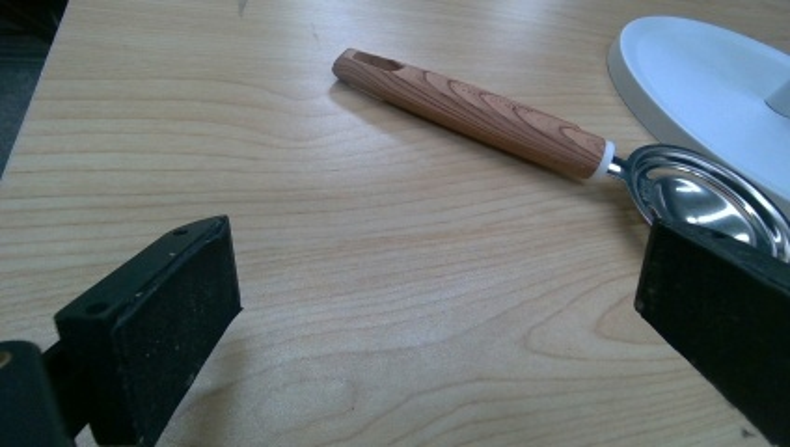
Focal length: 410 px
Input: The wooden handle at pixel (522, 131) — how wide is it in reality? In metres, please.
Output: To fit around the wooden handle at pixel (522, 131), the fingers should spread 0.019 metres.
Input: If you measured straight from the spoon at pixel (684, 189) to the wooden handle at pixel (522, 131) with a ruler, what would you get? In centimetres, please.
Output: The spoon at pixel (684, 189) and the wooden handle at pixel (522, 131) are 7.5 centimetres apart.
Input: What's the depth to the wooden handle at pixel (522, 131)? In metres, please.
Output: Looking through the camera, the wooden handle at pixel (522, 131) is about 0.161 metres away.
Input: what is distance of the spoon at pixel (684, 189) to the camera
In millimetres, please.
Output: The range from the camera to the spoon at pixel (684, 189) is 170 millimetres.
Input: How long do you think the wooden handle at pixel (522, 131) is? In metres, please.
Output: The longest visible dimension of the wooden handle at pixel (522, 131) is 0.119 metres.
